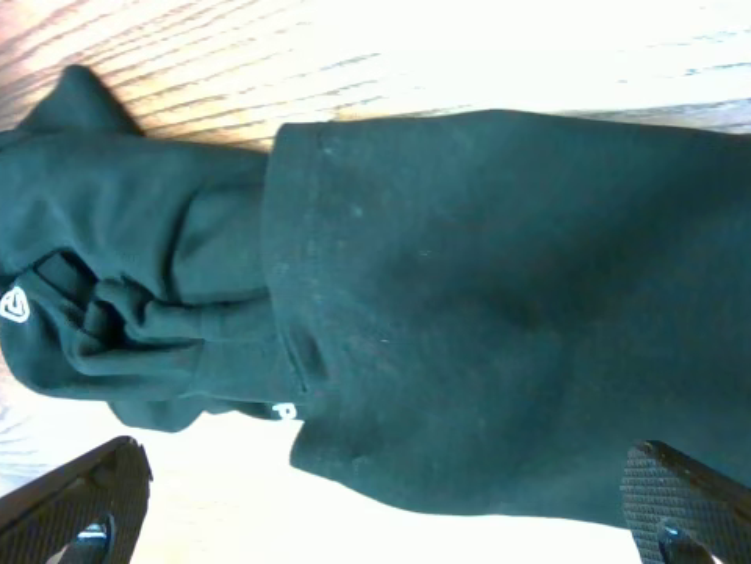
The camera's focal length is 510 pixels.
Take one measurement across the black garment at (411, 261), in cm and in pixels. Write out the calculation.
Physical size ~ 15.0 cm
Endpoints: (394, 503), (422, 120)
Apparent size = sqrt((422 - 394)**2 + (503 - 120)**2) = 384 px
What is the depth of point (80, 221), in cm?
22.4
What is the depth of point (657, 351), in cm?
17.3
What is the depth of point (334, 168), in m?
0.183
